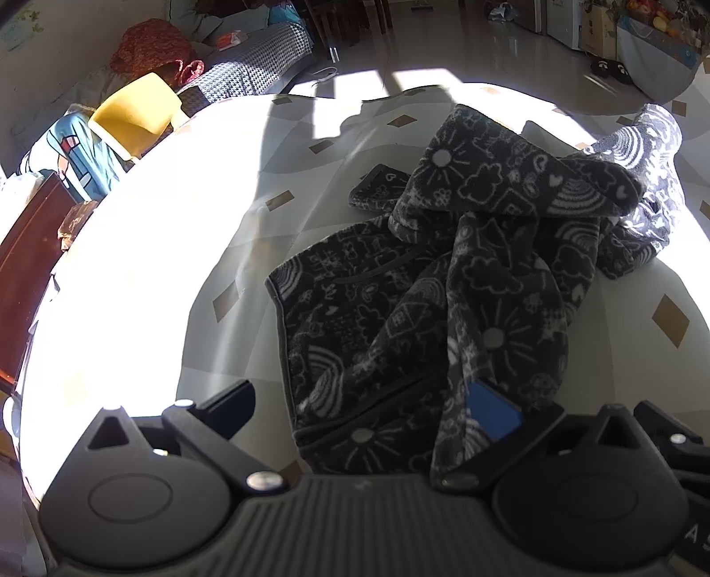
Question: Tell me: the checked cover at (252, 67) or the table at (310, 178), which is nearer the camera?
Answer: table

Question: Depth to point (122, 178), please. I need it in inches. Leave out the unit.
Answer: 21.5

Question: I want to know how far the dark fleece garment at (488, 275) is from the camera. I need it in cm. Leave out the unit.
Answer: 20.1

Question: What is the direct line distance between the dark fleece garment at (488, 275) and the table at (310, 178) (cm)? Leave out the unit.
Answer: 35.8

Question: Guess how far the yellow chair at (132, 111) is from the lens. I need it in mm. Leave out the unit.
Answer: 535

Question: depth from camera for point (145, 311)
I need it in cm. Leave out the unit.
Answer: 39.0

